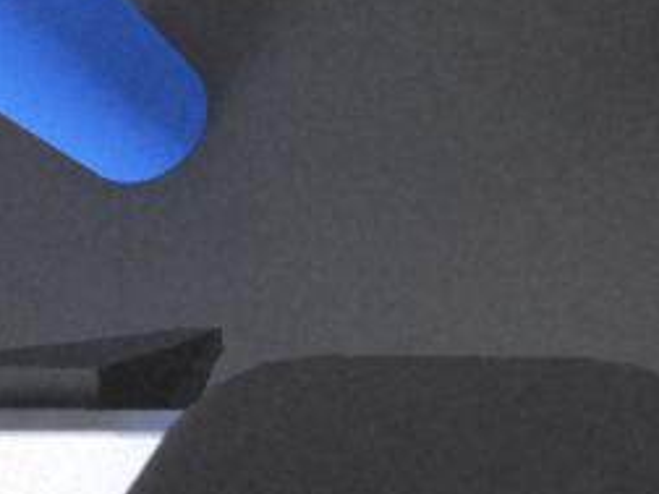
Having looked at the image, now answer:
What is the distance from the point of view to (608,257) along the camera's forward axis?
21.2cm

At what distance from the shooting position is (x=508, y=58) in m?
0.23

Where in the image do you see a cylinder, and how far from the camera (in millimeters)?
(22, 22), 183 millimeters

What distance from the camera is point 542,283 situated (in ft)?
0.70

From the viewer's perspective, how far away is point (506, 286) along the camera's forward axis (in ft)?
0.71

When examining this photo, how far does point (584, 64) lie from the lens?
0.23 meters

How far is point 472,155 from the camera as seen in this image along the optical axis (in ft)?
0.75

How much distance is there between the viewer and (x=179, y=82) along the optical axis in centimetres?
24.0
